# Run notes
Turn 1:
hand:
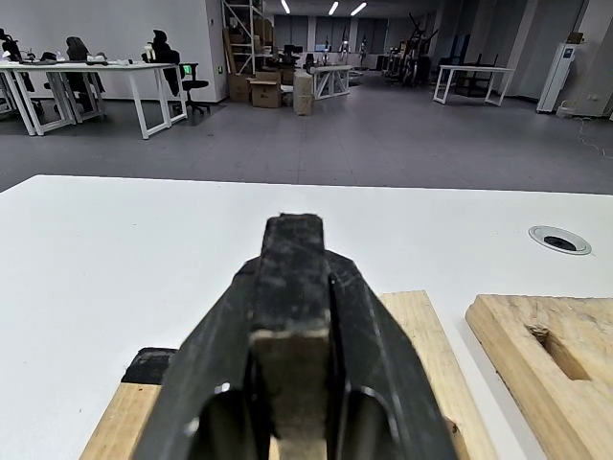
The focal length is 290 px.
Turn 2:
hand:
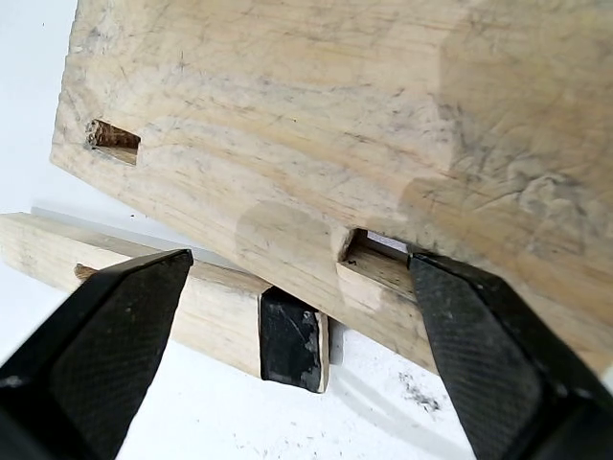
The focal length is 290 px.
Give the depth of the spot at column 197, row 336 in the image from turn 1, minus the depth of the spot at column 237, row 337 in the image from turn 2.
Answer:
-6.5 centimetres
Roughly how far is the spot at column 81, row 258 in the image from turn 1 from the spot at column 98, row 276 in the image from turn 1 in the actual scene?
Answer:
around 3.3 centimetres
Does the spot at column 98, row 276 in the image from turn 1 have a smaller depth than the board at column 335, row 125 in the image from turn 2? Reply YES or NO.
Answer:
NO
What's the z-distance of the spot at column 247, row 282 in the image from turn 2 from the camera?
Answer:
around 12.7 centimetres
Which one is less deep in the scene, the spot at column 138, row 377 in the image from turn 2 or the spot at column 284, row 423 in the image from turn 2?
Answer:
the spot at column 138, row 377 in the image from turn 2
